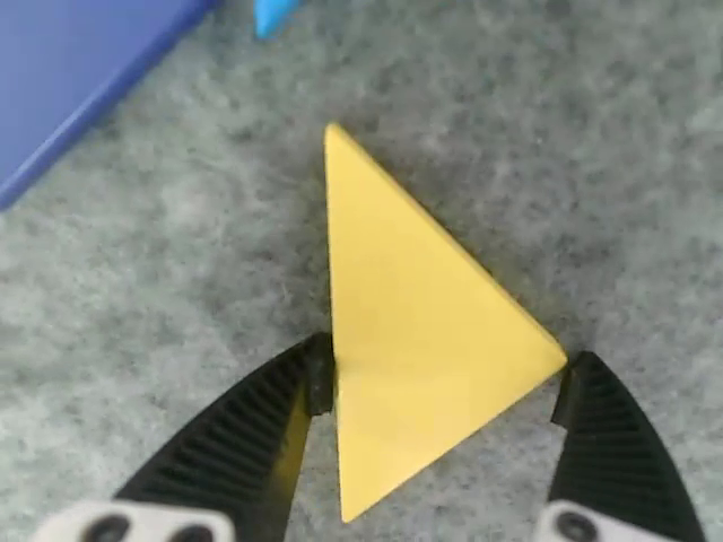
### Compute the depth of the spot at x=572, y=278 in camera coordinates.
The spot at x=572, y=278 sits about 10.6 cm away.

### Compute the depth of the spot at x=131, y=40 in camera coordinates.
The spot at x=131, y=40 sits about 9.0 cm away.

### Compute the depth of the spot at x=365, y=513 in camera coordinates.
The spot at x=365, y=513 sits about 13.9 cm away.

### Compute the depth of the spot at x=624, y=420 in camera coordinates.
The spot at x=624, y=420 sits about 9.2 cm away.

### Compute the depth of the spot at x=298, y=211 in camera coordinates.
The spot at x=298, y=211 sits about 10.4 cm away.

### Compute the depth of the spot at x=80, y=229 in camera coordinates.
The spot at x=80, y=229 sits about 10.9 cm away.

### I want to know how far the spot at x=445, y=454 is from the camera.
It's about 12.9 cm away.

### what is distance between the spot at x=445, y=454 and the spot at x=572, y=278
Looks like 5.5 cm.

